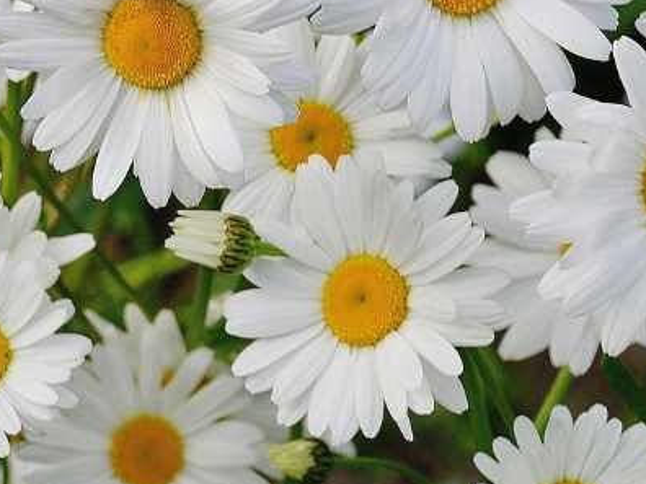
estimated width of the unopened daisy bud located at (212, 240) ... 1 cm
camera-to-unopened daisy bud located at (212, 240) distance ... 43 cm
